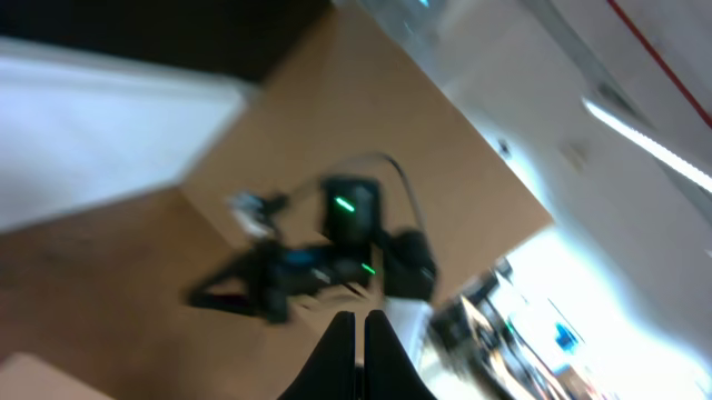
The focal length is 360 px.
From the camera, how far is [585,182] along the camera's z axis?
9.339ft

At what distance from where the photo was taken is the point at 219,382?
30.83 inches

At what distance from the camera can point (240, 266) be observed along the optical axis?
391mm

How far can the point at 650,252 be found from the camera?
9.454 feet

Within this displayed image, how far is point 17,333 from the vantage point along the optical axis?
573mm

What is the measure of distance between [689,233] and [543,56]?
1.813 meters

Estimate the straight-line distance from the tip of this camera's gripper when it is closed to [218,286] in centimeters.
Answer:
33.0

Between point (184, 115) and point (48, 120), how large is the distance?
29.8cm

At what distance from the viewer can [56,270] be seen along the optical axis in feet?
2.242

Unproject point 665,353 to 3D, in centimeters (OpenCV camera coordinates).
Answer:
(262.6, 130.6, 304.5)

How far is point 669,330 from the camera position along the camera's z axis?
300.1 centimetres

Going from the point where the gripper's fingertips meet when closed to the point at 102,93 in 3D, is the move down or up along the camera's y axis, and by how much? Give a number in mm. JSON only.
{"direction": "up", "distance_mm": 201}

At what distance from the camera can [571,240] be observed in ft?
9.741

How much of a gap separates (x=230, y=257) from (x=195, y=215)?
170mm

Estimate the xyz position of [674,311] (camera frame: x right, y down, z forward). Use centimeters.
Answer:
(263.1, 92.1, 296.4)

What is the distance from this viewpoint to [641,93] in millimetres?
2531

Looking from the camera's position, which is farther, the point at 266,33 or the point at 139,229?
the point at 139,229

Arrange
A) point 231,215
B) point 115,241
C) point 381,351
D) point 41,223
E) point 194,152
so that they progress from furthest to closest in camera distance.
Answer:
point 231,215 > point 194,152 > point 115,241 > point 41,223 > point 381,351

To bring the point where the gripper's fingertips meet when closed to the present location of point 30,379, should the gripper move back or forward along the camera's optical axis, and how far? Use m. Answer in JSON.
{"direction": "forward", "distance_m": 0.372}

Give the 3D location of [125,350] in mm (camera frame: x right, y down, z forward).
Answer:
(-441, 285, 678)

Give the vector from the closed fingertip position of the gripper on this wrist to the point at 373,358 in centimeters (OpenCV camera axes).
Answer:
(0.4, -0.4, -2.8)

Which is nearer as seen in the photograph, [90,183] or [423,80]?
[90,183]

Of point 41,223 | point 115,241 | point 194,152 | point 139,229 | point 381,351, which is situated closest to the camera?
point 381,351

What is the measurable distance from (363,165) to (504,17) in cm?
236.6

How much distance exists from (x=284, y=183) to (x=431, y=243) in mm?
457

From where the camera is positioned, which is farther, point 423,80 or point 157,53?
point 423,80

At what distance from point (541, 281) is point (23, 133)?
3381 mm
